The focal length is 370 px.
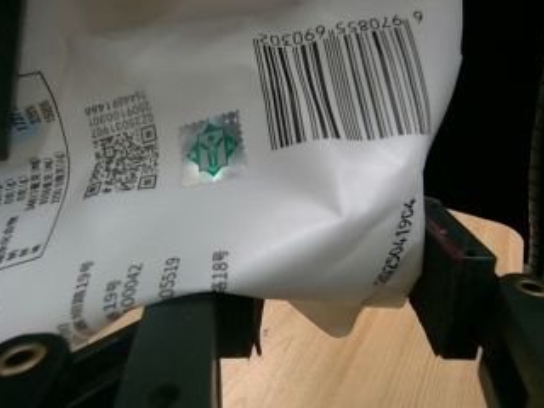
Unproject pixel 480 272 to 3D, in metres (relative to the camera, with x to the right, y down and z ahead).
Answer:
(0.039, 0.013, 0.066)

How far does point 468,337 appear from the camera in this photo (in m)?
0.07

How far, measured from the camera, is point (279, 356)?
227 mm

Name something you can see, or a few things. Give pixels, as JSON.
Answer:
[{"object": "barcode", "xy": [131, 158]}]

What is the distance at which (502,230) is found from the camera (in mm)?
337

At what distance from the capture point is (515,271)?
29.0 centimetres

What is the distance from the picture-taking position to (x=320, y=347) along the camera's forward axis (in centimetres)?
23.2

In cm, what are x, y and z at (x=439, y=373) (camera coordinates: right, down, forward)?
(10.1, 10.2, 21.4)

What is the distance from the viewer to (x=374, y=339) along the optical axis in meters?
0.24

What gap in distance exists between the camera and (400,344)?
0.23 metres

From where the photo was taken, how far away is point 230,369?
22.0 cm

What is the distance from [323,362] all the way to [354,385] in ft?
0.07

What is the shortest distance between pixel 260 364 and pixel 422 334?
0.11 m

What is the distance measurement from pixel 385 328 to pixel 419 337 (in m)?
0.02
